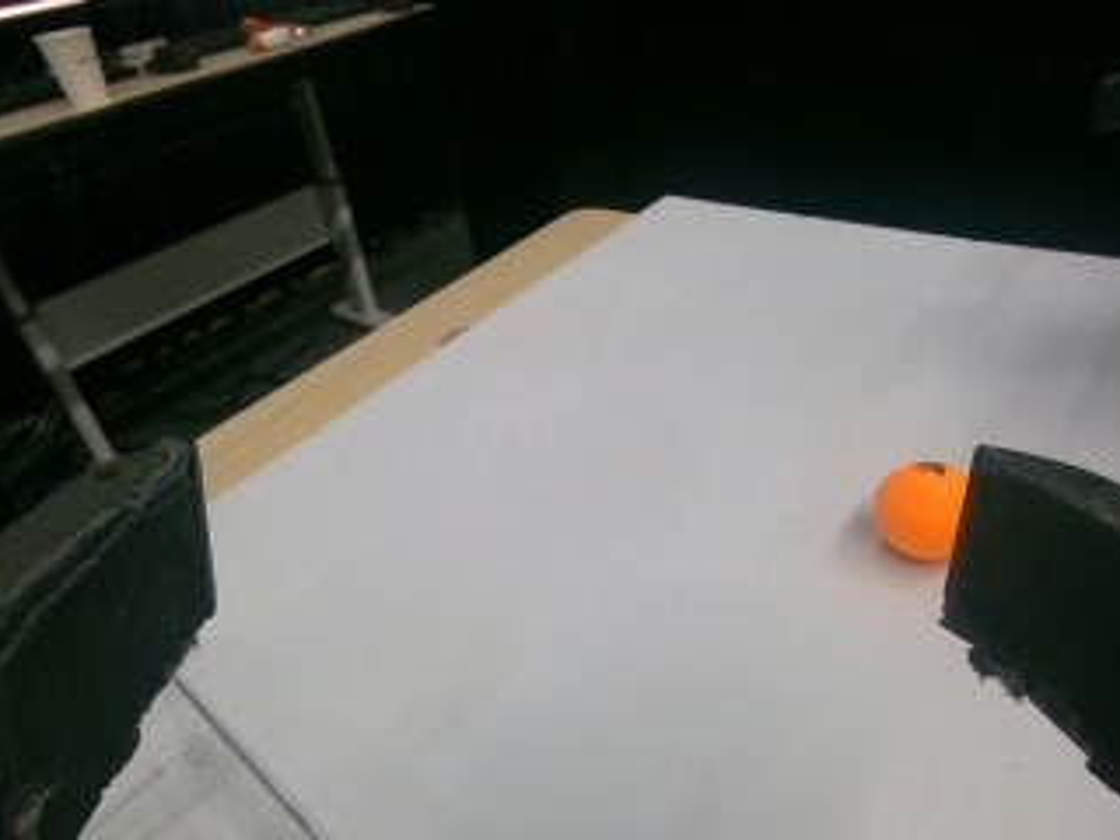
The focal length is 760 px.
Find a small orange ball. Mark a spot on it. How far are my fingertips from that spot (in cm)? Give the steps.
Where the fingertips would meet: pixel (576, 470), depth ≈ 11.4 cm
Small orange ball: pixel (922, 491), depth ≈ 30.2 cm
Forward = object depth − fingertip depth = 30.2 − 11.4 = 18.8 cm
Right of the fingertips ≈ 15.4 cm
Down from the fingertips ≈ 2.1 cm
Straight-line distance = √(forward² + right² + down²) = √(18.8² + 15.4² + 2.1²) = 24.4 cm
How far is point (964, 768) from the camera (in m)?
0.251
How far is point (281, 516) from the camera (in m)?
0.408
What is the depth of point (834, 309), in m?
0.490
